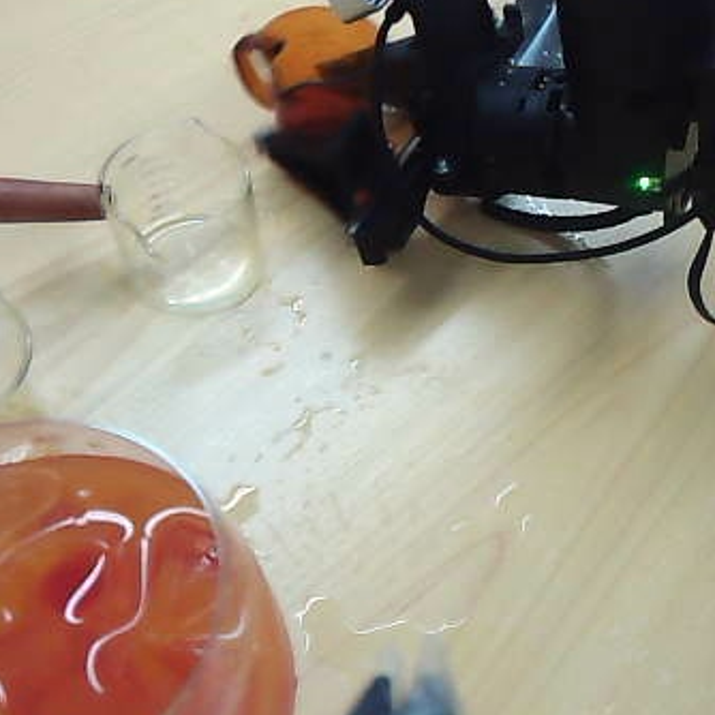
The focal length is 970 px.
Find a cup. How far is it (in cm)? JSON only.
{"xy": [174, 185], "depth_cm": 47.3}
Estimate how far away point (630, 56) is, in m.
0.347
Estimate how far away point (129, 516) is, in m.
0.178
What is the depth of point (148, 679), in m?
0.159
